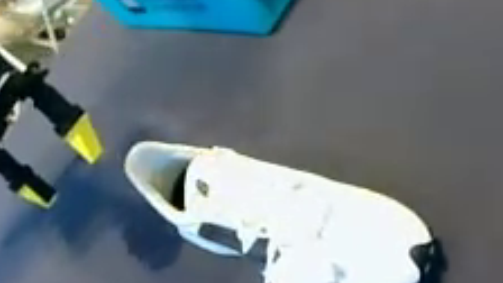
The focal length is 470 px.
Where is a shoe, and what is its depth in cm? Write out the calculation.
Pixel: (335, 243)
Edges: (263, 277), (294, 171)
Size in pixels = sqrt((294 - 263)**2 + (277 - 171)**2) = 110 px
Physical size ~ 9.0 cm
Depth = focal length * physical size / size in pixels = 470 * 9.0 / 110 = 38.5 cm
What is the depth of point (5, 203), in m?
0.775
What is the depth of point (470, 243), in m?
0.372
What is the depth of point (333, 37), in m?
0.548
